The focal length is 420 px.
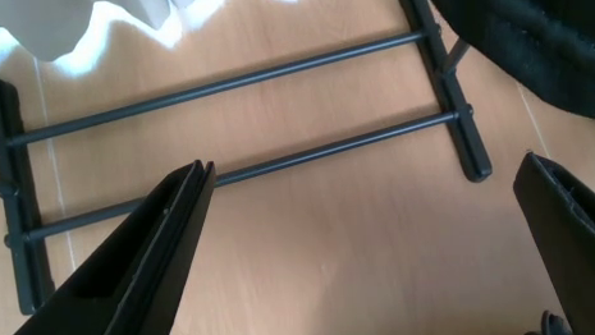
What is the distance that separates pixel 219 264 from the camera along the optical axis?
69.3cm

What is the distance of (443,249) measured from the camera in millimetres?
683

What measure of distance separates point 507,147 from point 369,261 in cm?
32.5

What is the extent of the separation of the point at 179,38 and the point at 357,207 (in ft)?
1.488

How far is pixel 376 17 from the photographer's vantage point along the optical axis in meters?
0.803

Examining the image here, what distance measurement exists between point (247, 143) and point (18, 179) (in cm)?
37.8

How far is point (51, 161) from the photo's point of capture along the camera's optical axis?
753mm

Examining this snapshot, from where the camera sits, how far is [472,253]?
678 millimetres

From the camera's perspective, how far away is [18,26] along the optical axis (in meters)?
0.694

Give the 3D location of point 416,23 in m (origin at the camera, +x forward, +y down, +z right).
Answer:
(0.776, -0.268, 0.224)

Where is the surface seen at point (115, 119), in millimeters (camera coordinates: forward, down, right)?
(761, -82, -314)

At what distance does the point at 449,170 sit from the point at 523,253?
189 mm

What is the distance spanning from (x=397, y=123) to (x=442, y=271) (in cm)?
27.0

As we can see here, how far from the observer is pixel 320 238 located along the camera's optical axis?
697 mm

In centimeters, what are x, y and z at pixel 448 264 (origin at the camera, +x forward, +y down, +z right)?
(67.6, 16.3, 25.5)

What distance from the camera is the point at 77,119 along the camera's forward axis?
0.752 metres

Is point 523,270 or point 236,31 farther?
point 236,31

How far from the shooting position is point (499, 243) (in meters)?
0.680

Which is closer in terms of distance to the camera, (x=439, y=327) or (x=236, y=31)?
(x=439, y=327)

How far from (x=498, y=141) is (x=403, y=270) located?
11.48 inches
